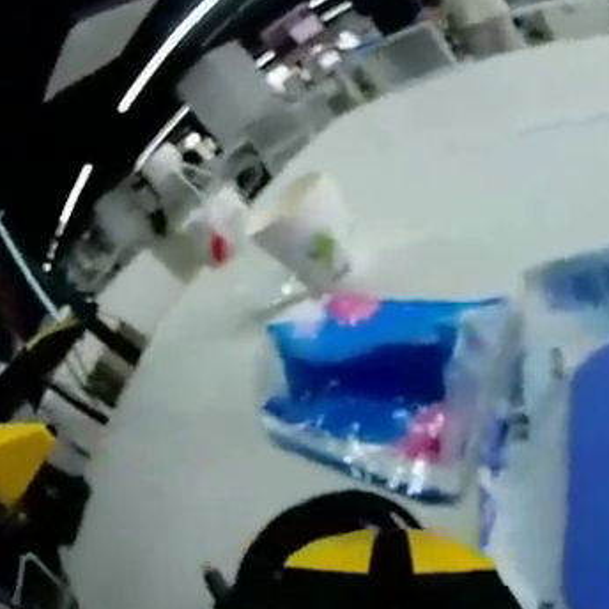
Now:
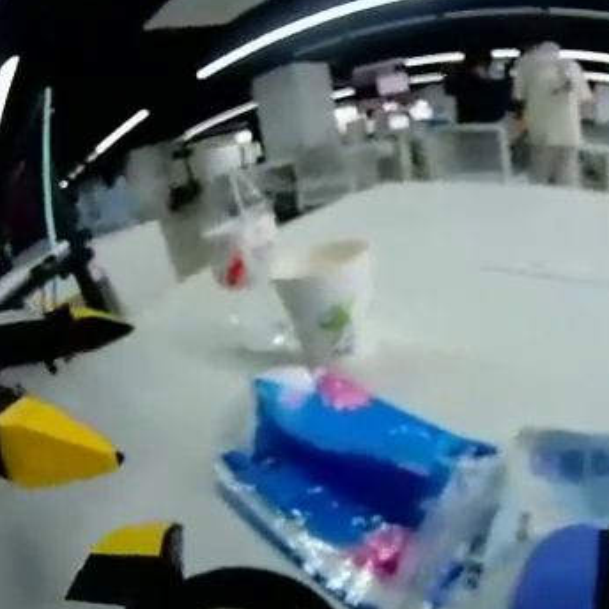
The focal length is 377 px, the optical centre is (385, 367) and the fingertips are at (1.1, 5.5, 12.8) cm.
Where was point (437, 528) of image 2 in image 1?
[470, 391]
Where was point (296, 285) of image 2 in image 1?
[271, 232]
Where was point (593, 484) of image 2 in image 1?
out of view
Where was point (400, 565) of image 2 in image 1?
[446, 439]
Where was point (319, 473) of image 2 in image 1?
[350, 383]
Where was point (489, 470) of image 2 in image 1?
[504, 319]
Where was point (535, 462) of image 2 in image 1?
[548, 298]
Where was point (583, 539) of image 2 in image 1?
out of view
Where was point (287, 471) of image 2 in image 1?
[324, 396]
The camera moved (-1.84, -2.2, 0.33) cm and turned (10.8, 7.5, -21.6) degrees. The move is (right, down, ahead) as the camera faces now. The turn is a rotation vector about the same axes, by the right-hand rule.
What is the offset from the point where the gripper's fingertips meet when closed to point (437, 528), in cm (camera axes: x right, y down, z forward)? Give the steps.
In image 1: (470, 391)
Lens distortion: too large to triangulate
Estimated depth ≈ 13.8 cm
Right of the camera ≈ 2.1 cm
Down from the camera ≈ 6.4 cm
Offset = (right, down, depth) − fingertips = (2.1, 6.4, 13.8) − (1.1, 5.5, 12.8) = (1.0, 0.9, 1.0) cm
Between the fingers? maybe
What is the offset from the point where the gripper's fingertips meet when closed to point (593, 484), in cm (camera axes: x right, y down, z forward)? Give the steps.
In image 1: out of view, so can't triangulate
Estimated depth ≈ 15.5 cm
Right of the camera ≈ 10.0 cm
Down from the camera ≈ 5.6 cm
Offset = (right, down, depth) − fingertips = (10.0, 5.6, 15.5) − (1.1, 5.5, 12.8) = (8.9, 0.1, 2.7) cm
Between the fingers? no
